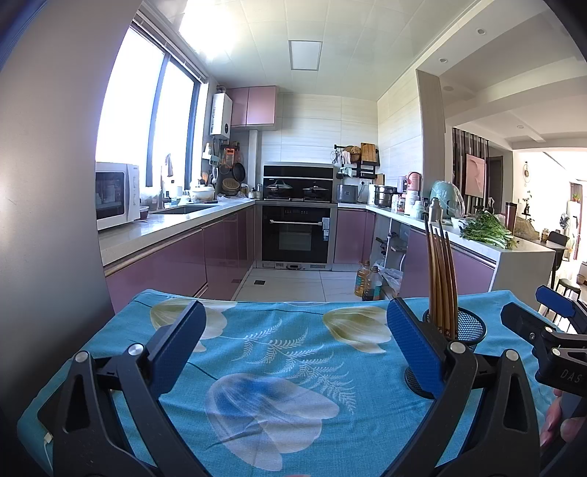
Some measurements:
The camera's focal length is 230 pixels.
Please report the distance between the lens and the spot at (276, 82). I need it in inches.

~91.9 inches.

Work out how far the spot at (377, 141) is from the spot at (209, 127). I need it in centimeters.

~220.4 centimeters.

